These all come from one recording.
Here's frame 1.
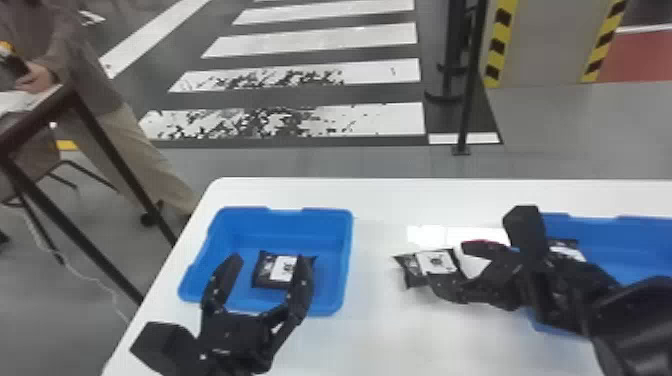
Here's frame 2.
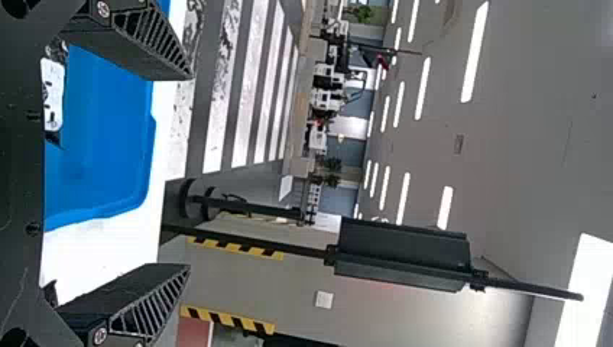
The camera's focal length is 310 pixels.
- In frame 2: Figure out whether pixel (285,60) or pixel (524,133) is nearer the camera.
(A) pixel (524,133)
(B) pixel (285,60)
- A
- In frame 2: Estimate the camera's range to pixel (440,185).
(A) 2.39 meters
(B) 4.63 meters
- B
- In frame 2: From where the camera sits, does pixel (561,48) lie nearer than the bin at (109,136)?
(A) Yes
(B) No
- B
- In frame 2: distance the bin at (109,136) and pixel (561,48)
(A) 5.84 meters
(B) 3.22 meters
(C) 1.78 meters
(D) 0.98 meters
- B
